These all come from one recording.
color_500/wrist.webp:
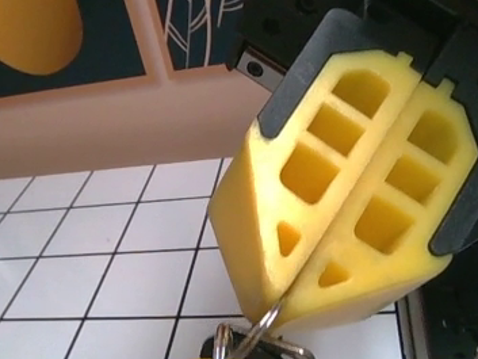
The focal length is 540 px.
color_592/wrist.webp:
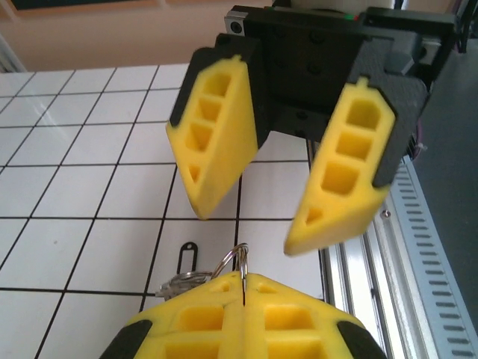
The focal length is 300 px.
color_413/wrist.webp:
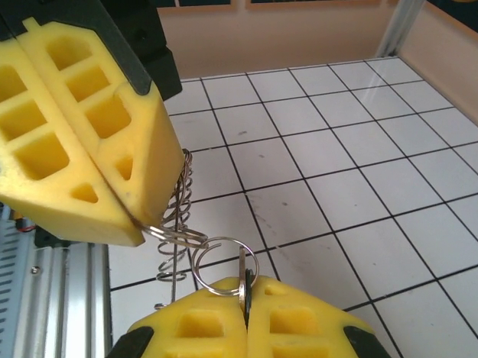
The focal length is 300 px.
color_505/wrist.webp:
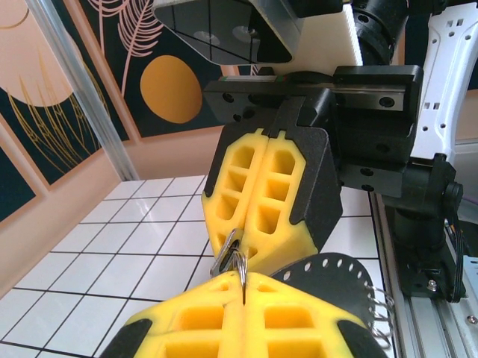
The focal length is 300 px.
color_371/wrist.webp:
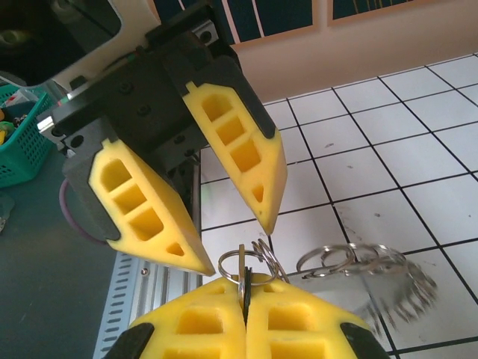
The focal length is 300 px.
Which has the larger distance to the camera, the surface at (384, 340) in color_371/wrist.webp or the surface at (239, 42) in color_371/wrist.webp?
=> The surface at (239, 42) in color_371/wrist.webp
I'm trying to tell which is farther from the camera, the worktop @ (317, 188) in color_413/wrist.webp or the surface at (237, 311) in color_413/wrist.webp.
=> The worktop @ (317, 188) in color_413/wrist.webp
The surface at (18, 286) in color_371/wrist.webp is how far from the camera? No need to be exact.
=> 45 cm
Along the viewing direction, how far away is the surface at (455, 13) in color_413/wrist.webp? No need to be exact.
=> 64 cm
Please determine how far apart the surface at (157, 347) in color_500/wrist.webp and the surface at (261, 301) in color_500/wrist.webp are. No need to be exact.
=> 40 cm
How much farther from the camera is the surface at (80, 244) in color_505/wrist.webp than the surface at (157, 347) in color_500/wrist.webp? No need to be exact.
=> 20 cm
